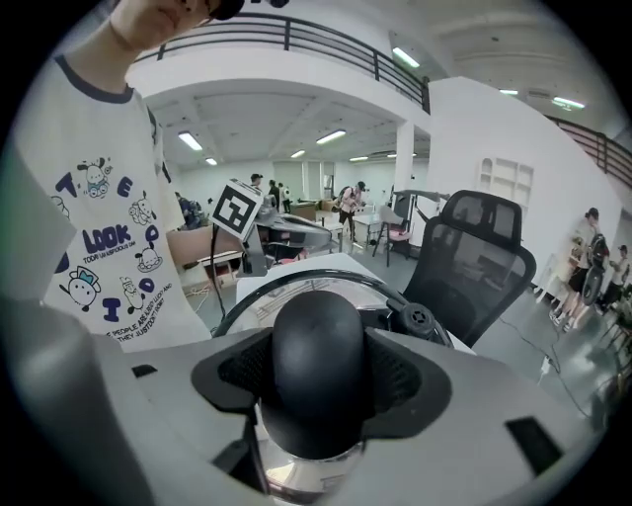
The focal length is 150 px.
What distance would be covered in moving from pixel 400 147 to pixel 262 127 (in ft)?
10.79

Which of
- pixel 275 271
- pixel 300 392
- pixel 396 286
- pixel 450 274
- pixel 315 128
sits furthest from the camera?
pixel 315 128

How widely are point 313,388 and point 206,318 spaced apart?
2.04m

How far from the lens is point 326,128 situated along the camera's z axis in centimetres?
340.1

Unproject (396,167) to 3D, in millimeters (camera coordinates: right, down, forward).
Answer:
(1661, -1906, 2774)

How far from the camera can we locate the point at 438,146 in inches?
97.02

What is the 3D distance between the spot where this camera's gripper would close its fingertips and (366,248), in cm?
311.4

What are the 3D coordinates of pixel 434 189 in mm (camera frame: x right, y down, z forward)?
(2772, -1587, 2910)

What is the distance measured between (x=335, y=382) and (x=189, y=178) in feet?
23.16

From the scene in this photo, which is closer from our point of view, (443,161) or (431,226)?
(431,226)

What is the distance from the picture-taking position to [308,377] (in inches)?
2.99

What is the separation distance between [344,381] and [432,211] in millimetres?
2940

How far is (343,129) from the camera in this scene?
3.00m

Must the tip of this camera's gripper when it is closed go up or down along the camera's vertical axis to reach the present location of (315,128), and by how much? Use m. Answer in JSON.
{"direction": "up", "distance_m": 3.497}

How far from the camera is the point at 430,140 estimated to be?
2904mm

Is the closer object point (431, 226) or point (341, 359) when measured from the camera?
point (341, 359)

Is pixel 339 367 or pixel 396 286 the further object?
pixel 396 286

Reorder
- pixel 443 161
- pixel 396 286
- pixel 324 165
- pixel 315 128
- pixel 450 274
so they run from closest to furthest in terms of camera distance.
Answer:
1. pixel 450 274
2. pixel 396 286
3. pixel 443 161
4. pixel 315 128
5. pixel 324 165

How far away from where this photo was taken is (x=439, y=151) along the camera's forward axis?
8.150 ft

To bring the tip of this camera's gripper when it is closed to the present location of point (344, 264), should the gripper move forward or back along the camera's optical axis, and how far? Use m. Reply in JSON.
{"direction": "forward", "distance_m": 0.713}

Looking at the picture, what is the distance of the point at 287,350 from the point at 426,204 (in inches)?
115.39

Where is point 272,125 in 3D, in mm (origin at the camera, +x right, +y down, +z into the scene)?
(-1167, -3146, 2845)

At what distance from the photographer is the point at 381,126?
3144 mm

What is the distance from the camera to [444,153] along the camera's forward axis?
238.2 cm

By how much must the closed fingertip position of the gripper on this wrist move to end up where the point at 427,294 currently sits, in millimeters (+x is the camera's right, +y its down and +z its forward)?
(565, 151, 563)

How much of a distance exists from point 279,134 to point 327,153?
8.029 ft

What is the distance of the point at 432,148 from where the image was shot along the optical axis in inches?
104.47
